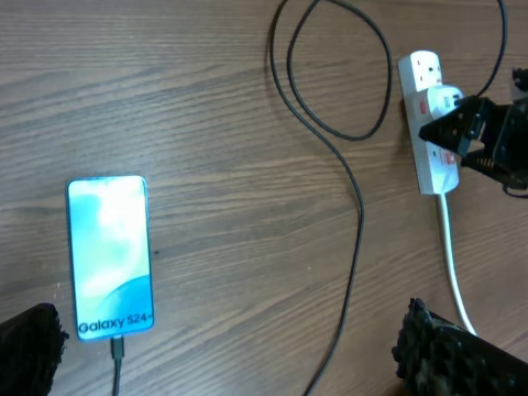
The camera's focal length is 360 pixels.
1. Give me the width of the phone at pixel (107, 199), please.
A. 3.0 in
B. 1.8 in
A. 3.0 in
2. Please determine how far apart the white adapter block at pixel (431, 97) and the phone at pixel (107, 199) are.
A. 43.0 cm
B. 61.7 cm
A. 43.0 cm
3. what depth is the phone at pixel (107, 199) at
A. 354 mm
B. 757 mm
A. 354 mm
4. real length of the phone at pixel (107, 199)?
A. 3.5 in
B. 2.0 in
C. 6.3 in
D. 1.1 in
C. 6.3 in
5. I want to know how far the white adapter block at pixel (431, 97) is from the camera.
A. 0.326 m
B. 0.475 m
B. 0.475 m
